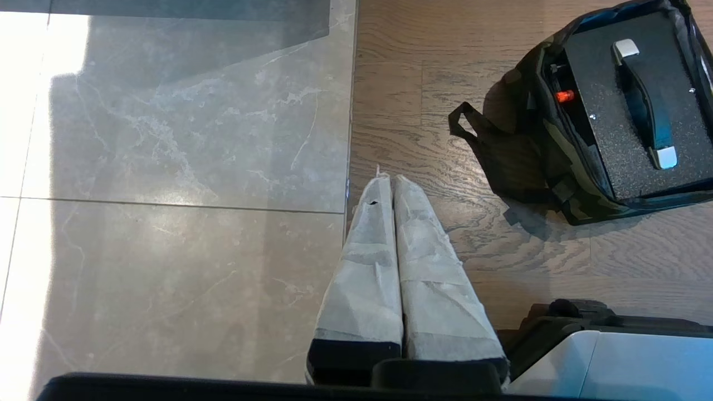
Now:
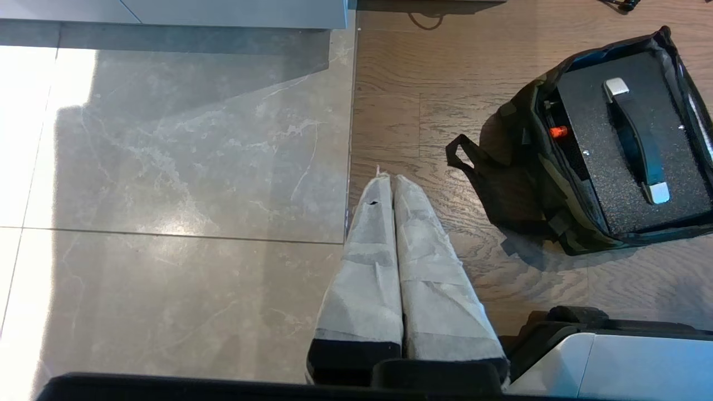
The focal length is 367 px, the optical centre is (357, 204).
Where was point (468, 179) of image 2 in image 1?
[471, 148]
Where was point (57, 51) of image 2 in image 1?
[48, 17]
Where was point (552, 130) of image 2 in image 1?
[558, 95]
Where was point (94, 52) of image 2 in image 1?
[88, 18]
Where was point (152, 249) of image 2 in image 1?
[152, 218]
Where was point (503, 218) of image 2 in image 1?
[506, 187]
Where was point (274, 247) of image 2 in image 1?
[274, 216]
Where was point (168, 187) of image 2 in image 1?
[166, 156]
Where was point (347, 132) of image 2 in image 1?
[348, 100]
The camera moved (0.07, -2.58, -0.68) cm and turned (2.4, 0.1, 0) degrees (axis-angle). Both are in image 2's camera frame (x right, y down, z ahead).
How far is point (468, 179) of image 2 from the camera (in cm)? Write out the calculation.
Same point in image 1: (471, 148)
Lens distortion: small
With the camera's turn undone = (471, 148) rotated by (-2.4, -0.1, 0) degrees = (470, 164)
Parallax in y = 164 − 179 = -15 px
Pixels from centre = 164 − 204 = -40 px
Depth = (focal length × move down − pixels from centre × move ahead) ÷ parallax = (367 × (-2.58) − (-40) × (-0.68)) ÷ (-15) = (-946.86 − 27.2) ÷ (-15) = -974.06 ÷ (-15) = 64.9 cm
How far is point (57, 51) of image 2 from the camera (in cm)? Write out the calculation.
Same point in image 1: (48, 17)
Lens distortion: small
With the camera's turn undone = (48, 17) rotated by (-2.4, -0.1, 0) degrees = (53, 36)
Parallax in y = 36 − 51 = -15 px
Pixels from centre = 36 − 204 = -168 px
Depth = (focal length × move down − pixels from centre × move ahead) ÷ parallax = (367 × (-2.58) − (-168) × (-0.68)) ÷ (-15) = (-946.86 − 114.24) ÷ (-15) = -1061.1 ÷ (-15) = 70.7 cm
